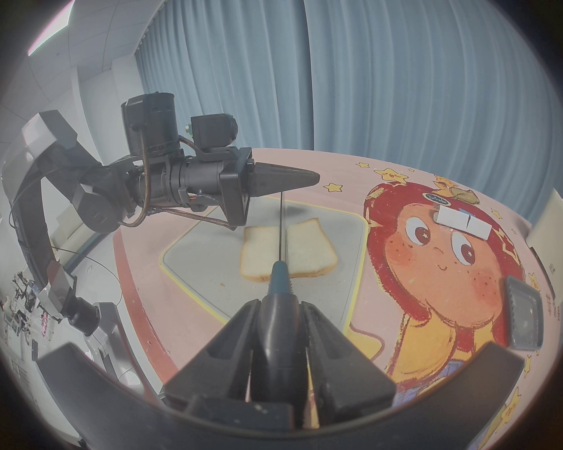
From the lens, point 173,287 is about 153 mm away.
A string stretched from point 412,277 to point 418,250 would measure 45 mm.
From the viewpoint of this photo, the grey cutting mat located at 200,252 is 189 mm away.
